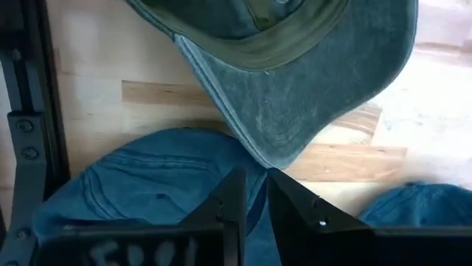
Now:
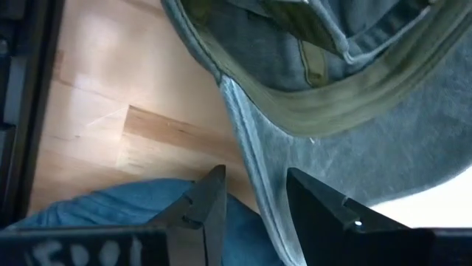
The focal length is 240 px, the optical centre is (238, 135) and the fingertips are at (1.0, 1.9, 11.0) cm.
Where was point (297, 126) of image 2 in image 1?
[252, 63]
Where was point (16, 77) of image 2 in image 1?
[33, 76]
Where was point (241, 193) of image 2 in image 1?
[222, 128]
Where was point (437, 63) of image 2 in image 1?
out of view
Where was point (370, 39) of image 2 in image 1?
out of view
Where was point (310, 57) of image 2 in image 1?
[255, 4]
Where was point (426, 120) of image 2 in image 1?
[361, 36]
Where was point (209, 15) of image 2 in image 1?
out of view
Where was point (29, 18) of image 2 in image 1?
[28, 27]
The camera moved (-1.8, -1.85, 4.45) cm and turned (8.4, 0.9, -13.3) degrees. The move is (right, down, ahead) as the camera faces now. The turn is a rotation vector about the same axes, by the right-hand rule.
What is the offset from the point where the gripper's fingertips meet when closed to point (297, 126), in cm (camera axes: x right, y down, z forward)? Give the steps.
Same point in image 1: (252, 63)
Lens distortion: small
Without the rotation = (252, 63) rotated by (-8.4, -0.9, 13.3) degrees = (260, 104)
Shift in x = 260 − 297 = -37 px
Pixels from centre = 260 − 238 = 22 px
Depth = (focal length × move right − pixels from centre × move ahead) ÷ shift = (240 × (-1.8) − 22 × 4.45) ÷ (-37) = (-432 − 97.9) ÷ (-37) = -529.9 ÷ (-37) = 14.3 cm
Right of the camera = (x − centre x) × depth ÷ focal length = (297 − 238) × 14.3 ÷ 240 = 3.5 cm
Down from the camera = (y − centre y) × depth ÷ focal length = (126 − 135) × 14.3 ÷ 240 = -0.5 cm
Offset = (right, down, depth) − fingertips = (3.5, -0.5, 14.3) − (1.0, 1.9, 11.0) = (2.5, -2.4, 3.3) cm
Between the fingers? no
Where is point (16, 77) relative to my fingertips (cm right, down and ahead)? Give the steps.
Same point in image 1: (33, 76)
Lens distortion: small
Without the rotation = (33, 76) rotated by (-8.4, -0.9, 13.3) degrees = (49, 67)
Shift in x = 49 − 16 = 33 px
Pixels from centre = 49 − 238 = -189 px
Depth = (focal length × move right − pixels from centre × move ahead) ÷ shift = (240 × (-1.8) − (-189) × 4.45) ÷ 33 = (-432 − (-841.05)) ÷ 33 = 409.05 ÷ 33 = 12.4 cm
Right of the camera ≈ -11.6 cm
Down from the camera ≈ -3.1 cm
Offset = (right, down, depth) − fingertips = (-11.6, -3.1, 12.4) − (1.0, 1.9, 11.0) = (-12.6, -5.0, 1.4) cm
Between the fingers? no
